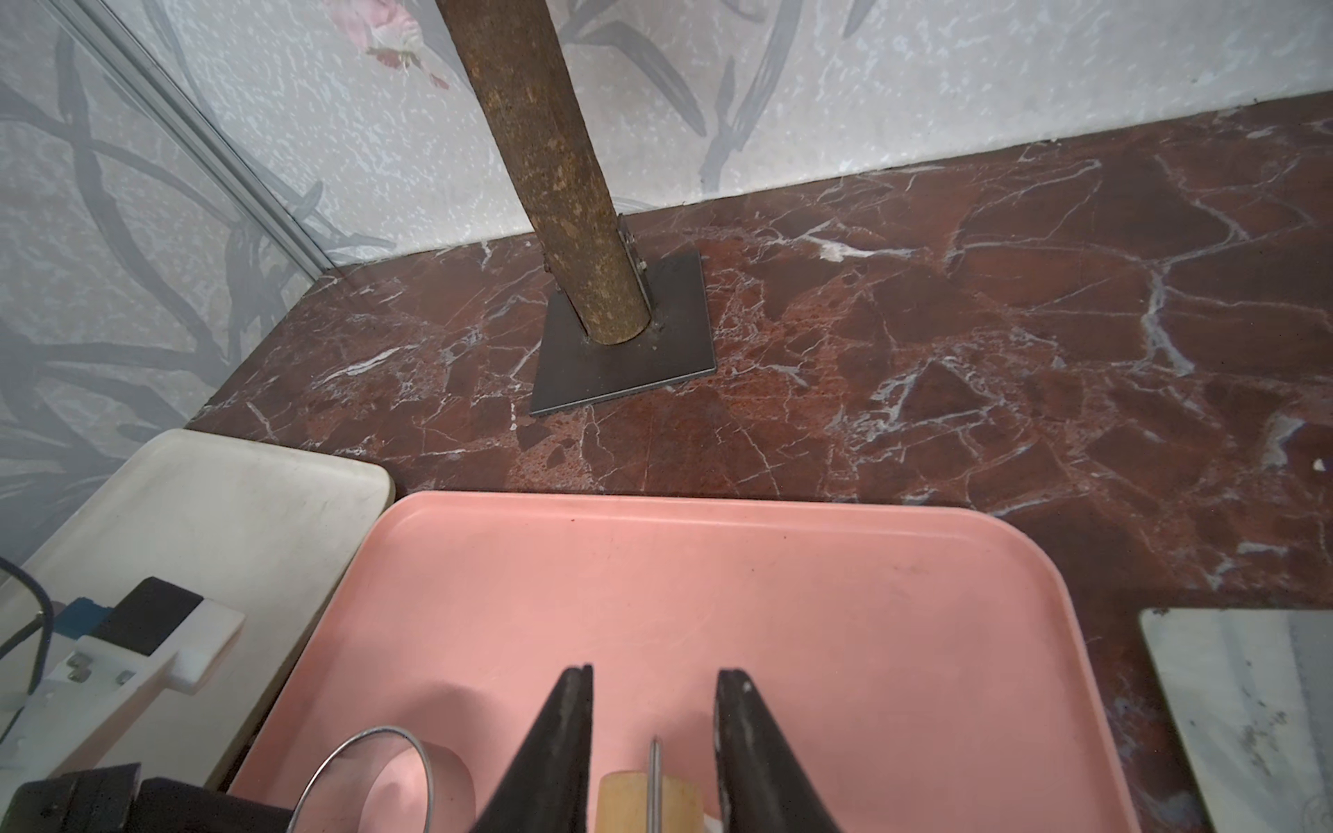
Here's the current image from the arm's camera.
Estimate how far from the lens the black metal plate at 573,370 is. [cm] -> 36.5 centimetres
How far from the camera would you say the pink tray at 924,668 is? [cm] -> 19.3 centimetres
